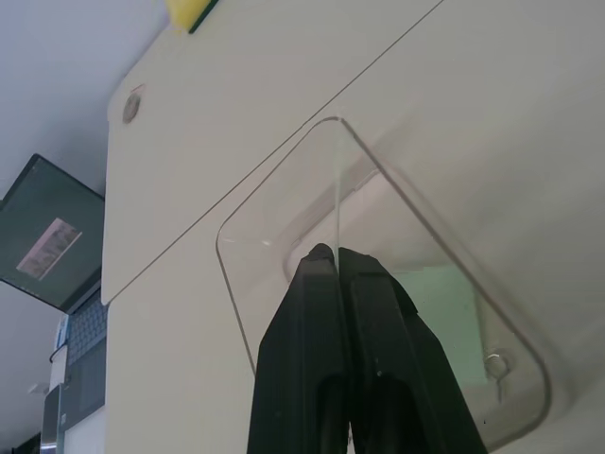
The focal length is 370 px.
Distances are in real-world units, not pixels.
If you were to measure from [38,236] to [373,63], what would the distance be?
30.66 inches

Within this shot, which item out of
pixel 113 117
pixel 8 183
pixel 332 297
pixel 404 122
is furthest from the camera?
pixel 8 183

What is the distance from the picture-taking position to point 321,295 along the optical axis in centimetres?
7.1

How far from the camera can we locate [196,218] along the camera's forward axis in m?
0.34

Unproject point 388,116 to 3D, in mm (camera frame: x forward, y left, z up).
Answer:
(229, -52, 70)

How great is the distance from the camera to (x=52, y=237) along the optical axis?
75.6 cm

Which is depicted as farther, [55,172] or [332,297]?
[55,172]

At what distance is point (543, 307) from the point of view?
14.4 centimetres

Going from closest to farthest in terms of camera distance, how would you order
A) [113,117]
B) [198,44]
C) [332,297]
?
[332,297] → [198,44] → [113,117]

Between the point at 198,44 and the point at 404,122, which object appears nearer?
the point at 404,122

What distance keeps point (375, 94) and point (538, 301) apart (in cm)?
15.9

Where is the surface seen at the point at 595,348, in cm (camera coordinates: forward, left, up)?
(13.0, -10.4, -4.2)

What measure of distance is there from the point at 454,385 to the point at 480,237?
0.12 meters

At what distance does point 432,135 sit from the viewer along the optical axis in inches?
8.01

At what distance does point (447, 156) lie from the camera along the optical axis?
0.19 meters

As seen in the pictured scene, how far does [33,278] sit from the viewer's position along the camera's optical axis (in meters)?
0.81

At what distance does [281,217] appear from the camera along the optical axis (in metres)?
0.27

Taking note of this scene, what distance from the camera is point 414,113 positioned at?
216mm

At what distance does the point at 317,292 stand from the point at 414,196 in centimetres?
14.2

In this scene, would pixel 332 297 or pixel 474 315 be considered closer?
pixel 332 297

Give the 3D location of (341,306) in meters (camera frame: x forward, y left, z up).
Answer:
(0.069, -0.007, -0.014)

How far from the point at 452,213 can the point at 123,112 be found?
579 millimetres
